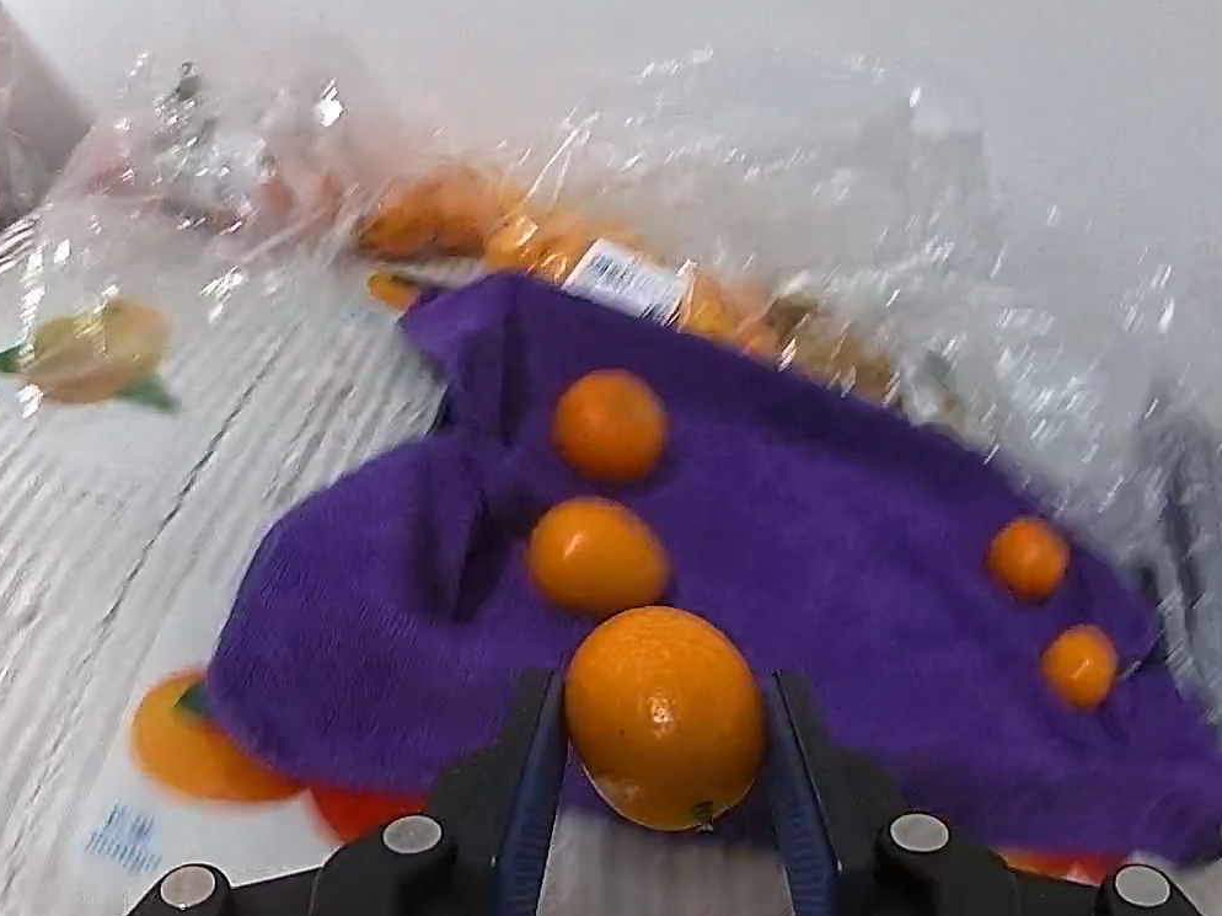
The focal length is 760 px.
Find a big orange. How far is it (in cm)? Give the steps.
Location: (609, 424)
Endpoints: (552, 426), (666, 426)
Apparent span = 666 - 552 = 114 px
True span ≈ 4.1 cm
Depth = focal length * true span / apparent span = 760 * 4.1 / 114 = 27.3 cm
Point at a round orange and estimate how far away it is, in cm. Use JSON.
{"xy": [663, 707], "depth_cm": 11.0}
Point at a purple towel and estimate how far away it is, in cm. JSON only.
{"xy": [827, 529], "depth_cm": 31.5}
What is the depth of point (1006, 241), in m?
0.384
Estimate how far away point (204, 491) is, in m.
0.200
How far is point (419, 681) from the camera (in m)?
0.153
